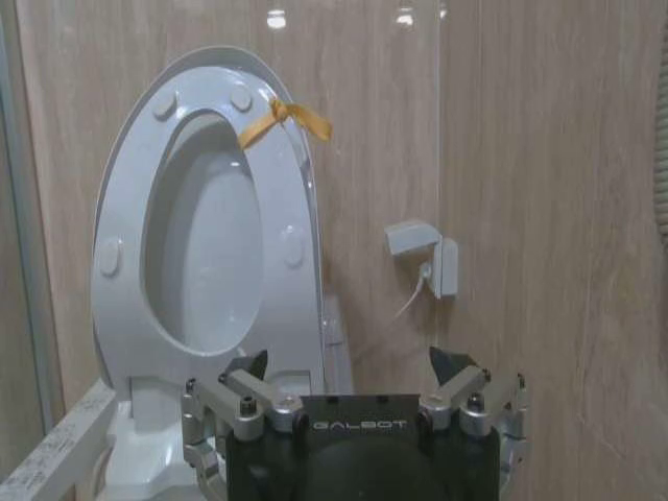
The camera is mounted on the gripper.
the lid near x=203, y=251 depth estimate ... 0.615 m.
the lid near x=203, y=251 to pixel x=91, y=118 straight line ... 0.535 m.
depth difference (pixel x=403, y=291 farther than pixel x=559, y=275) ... 0.498 m.
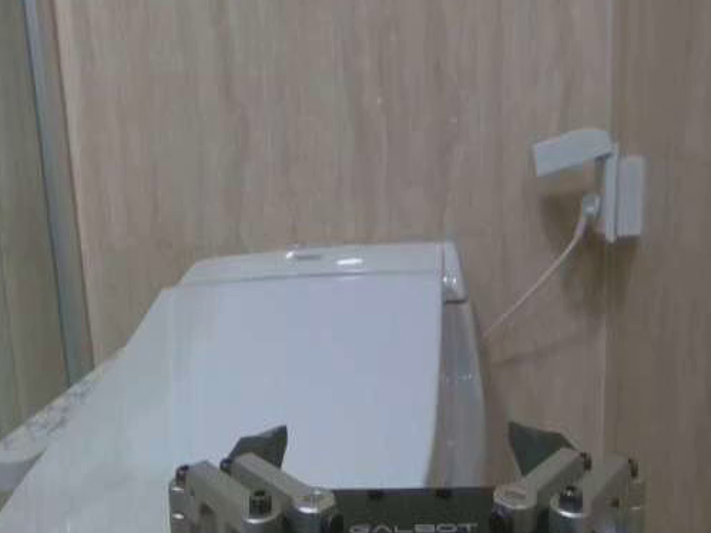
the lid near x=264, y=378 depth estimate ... 0.464 m.
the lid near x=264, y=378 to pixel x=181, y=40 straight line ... 0.672 m.
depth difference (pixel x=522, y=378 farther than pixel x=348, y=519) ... 0.721 m.
